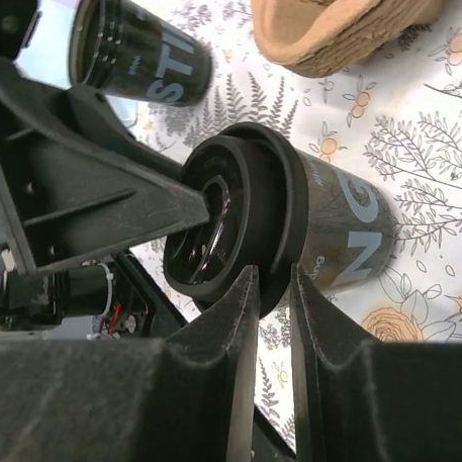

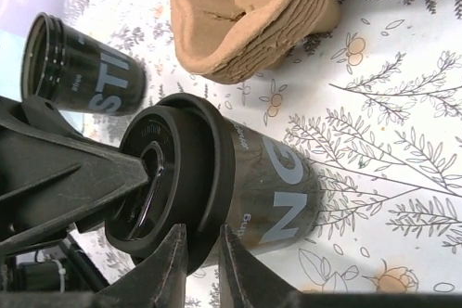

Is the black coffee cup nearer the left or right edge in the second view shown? left
